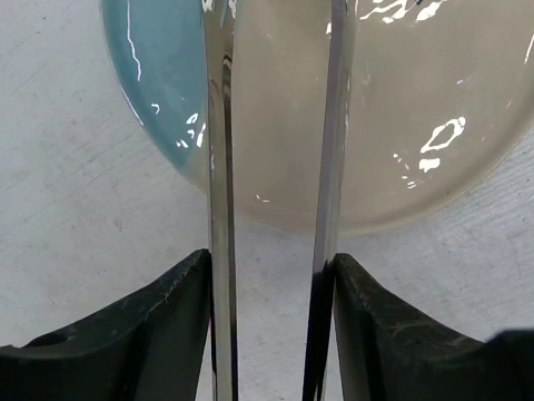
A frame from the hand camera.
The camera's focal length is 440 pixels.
* **the plate at <465, 41> distance along gripper axis (mm):** 91
* **the plate at <465, 41> left or right of hand:** right
